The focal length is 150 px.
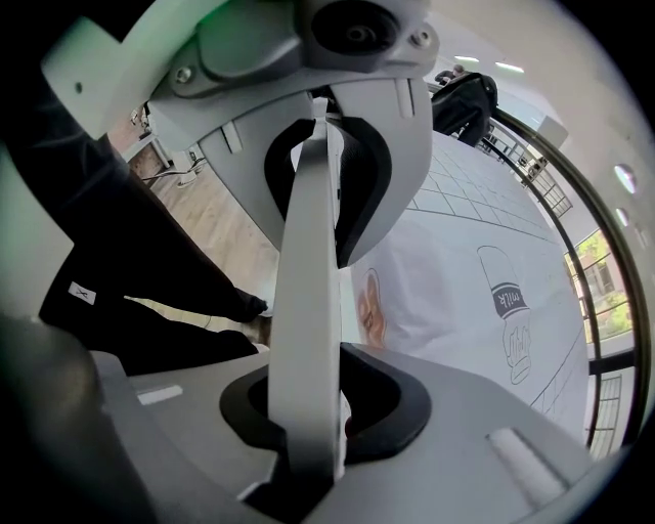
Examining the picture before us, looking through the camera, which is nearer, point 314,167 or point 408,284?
point 314,167

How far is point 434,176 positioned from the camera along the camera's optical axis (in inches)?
8.91

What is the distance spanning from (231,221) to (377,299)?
131.7 centimetres

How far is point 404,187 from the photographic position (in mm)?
64

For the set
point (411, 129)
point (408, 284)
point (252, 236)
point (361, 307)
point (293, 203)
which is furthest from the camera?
point (252, 236)

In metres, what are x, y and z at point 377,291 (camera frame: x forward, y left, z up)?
(0.169, -0.055, -0.030)

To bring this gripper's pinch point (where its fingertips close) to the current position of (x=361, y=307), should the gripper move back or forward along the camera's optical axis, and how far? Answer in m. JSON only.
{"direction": "forward", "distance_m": 0.135}

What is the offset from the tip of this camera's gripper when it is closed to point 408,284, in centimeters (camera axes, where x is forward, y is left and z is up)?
(2.9, -8.3, 3.5)

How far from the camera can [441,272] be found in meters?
0.141

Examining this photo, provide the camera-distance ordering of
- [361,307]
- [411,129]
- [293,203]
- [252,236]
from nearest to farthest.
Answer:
[411,129] → [293,203] → [361,307] → [252,236]

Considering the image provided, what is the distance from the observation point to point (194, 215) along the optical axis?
3.776ft

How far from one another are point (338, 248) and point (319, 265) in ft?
0.110

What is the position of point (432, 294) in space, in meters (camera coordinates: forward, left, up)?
(0.130, -0.100, -0.028)

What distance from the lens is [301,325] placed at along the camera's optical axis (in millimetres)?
54

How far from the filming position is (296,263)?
0.216ft

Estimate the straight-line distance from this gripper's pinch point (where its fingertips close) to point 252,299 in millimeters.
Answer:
752

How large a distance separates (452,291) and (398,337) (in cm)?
7.7

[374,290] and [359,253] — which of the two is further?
[374,290]

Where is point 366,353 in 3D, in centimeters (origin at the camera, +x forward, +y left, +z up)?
(8.6, -2.4, -5.5)

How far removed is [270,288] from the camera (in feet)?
2.939

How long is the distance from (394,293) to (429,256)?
0.060m

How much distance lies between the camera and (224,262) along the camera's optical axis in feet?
3.120

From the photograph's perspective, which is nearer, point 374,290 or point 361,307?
point 374,290

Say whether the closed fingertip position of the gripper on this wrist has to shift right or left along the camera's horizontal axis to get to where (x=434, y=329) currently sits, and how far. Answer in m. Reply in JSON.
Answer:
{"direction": "right", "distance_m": 0.101}

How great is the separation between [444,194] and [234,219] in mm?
1340

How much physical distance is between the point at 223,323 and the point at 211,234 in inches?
28.15

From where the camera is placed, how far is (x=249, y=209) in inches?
2.76
